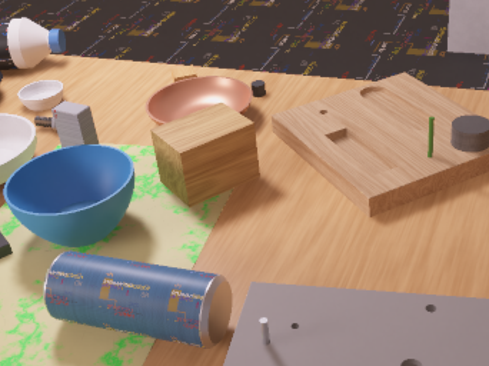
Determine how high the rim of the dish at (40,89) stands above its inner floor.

0.5 inches.

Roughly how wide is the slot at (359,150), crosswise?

1.0 inches.

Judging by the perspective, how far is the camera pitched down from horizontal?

33°.

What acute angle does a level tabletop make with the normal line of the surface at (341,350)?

90°.

